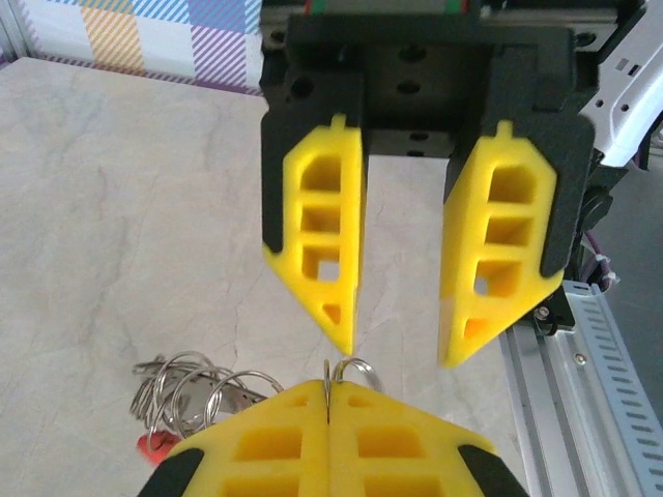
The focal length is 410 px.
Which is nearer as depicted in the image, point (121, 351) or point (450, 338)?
point (450, 338)

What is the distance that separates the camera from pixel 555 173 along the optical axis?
9.5 centimetres

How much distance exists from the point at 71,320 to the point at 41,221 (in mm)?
138

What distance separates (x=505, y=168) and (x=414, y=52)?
0.037 metres

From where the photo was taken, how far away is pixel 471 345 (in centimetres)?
10.5

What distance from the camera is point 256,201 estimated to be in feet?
1.565

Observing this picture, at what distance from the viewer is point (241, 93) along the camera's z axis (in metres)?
0.649

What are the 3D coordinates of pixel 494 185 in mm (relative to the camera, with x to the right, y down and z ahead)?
(43, -16, 104)

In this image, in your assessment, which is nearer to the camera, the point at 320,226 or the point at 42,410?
the point at 320,226

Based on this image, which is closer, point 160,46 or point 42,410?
point 42,410

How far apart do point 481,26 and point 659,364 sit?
435 mm

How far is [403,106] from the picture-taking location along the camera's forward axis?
0.124 meters

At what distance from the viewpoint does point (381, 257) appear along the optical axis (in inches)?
17.27

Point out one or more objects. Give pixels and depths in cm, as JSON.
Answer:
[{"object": "table", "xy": [114, 207], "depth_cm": 44.2}]

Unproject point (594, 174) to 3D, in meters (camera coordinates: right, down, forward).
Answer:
(0.227, -0.064, 0.340)

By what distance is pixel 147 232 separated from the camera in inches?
16.70

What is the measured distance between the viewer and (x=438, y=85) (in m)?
0.111

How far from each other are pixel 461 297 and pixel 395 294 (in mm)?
308
